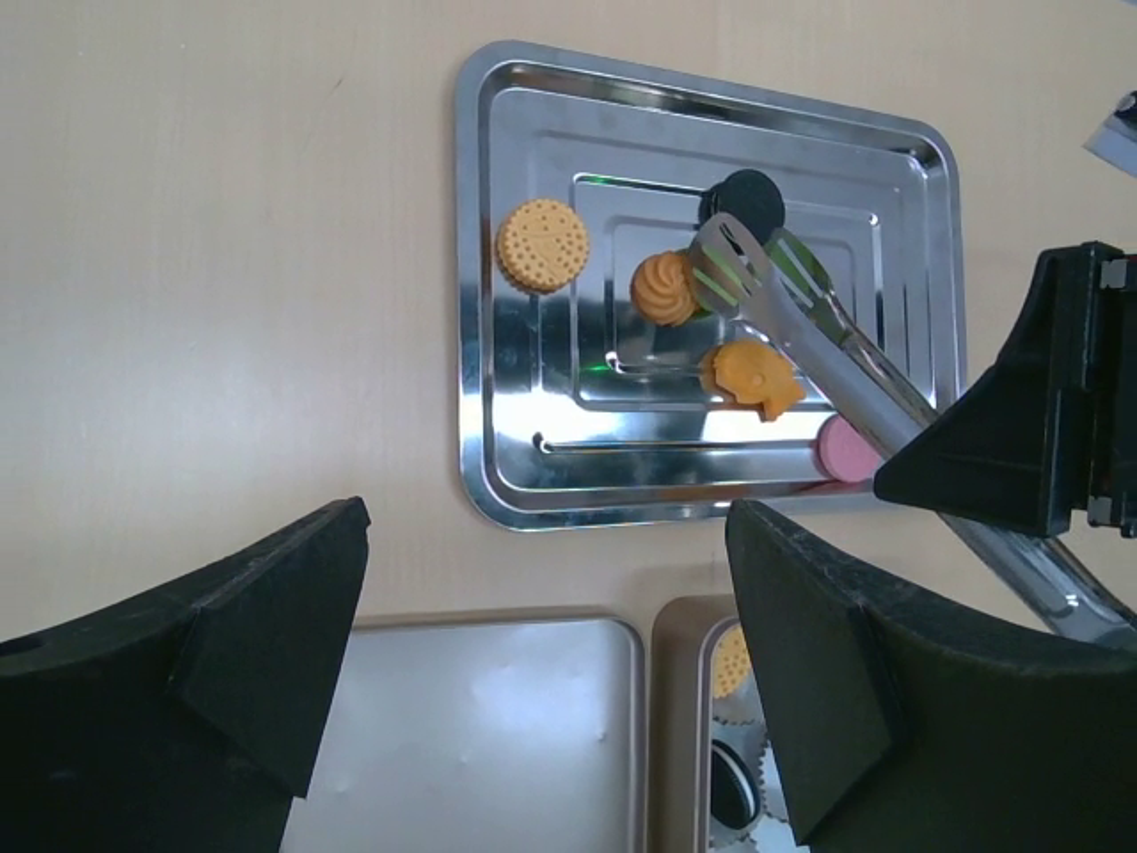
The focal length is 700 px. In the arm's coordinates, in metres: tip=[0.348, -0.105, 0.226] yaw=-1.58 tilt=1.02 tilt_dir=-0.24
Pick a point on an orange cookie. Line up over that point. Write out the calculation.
Orange cookie: pixel (542, 239)
Where the gripper would land: (414, 506)
Gap right in the image ≈ 0.063 m
Gap up in the image ≈ 0.139 m
Image right, in the arm's axes = (cos(yaw), sin(yaw)) = (cos(-1.58), sin(-1.58)) = (-0.009, -1.000)
Image up, in the arm's axes = (-sin(yaw), cos(yaw)) = (1.000, -0.009)
Move = gap right × image right + gap up × image up = 0.063 × (-0.009, -1.000) + 0.139 × (1.000, -0.009) = (0.138, -0.064) m
Goal = tip + move = (0.348, -0.105) + (0.138, -0.064) = (0.486, -0.169) m
Length of the move = √(0.138² + (-0.064)²) = 0.152 m
Lined up before moving (within 0.02 m)? 0.152 ≥ 0.02, so no
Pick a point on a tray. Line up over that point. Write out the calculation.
Tray: pixel (590, 422)
Where the gripper would land: (414, 506)
Gap right in the image ≈ 0.096 m
Gap up in the image ≈ 0.045 m
Image right, in the arm's axes = (cos(yaw), sin(yaw)) = (cos(-1.58), sin(-1.58)) = (-0.009, -1.000)
Image up, in the arm's axes = (-sin(yaw), cos(yaw)) = (1.000, -0.009)
Move = gap right × image right + gap up × image up = 0.096 × (-0.009, -1.000) + 0.045 × (1.000, -0.009) = (0.044, -0.096) m
Goal = tip + move = (0.348, -0.105) + (0.044, -0.096) = (0.392, -0.201) m
Length of the move = √(0.044² + (-0.096)²) = 0.106 m
Lined up before moving (within 0.02 m)? 0.106 ≥ 0.02, so no
